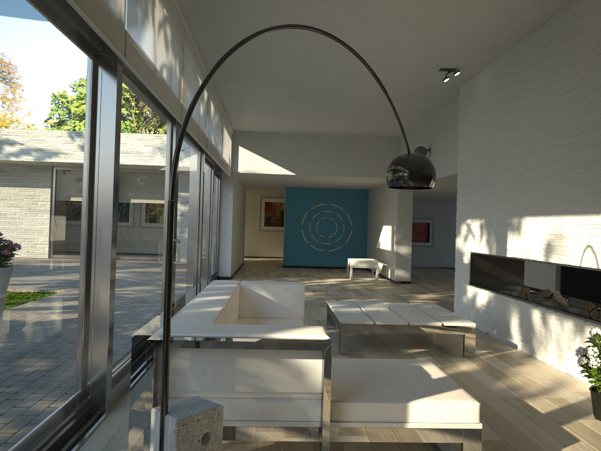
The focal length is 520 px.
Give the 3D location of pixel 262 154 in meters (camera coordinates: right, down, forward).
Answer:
(-0.78, -1.32, 10.75)

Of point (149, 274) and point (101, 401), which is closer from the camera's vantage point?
point (101, 401)

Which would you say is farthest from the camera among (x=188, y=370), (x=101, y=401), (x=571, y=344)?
(x=571, y=344)

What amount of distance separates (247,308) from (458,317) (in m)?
2.09

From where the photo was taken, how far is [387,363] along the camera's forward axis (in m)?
2.93

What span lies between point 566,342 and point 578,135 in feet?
5.49

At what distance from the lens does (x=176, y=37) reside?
465 centimetres

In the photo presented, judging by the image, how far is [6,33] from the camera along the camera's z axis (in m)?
2.05

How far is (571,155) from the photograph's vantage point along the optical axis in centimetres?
425

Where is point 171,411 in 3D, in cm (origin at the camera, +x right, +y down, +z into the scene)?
(-44, 67, 180)

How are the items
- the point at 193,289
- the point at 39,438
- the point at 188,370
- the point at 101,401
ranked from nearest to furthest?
the point at 188,370 → the point at 39,438 → the point at 101,401 → the point at 193,289

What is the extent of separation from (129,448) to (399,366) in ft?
4.77

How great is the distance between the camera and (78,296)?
2.90m

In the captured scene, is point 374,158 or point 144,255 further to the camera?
point 374,158

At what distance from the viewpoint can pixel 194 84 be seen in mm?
5703

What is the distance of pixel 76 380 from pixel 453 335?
13.2ft

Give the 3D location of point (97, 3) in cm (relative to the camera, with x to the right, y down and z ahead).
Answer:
(-102, -108, 261)

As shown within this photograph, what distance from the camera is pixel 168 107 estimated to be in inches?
169

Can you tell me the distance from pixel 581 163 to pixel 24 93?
3883 mm

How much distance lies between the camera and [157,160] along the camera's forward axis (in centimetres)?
434

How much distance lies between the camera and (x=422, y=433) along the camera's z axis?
229 cm

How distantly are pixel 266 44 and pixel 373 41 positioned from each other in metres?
1.13

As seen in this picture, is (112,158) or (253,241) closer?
(112,158)
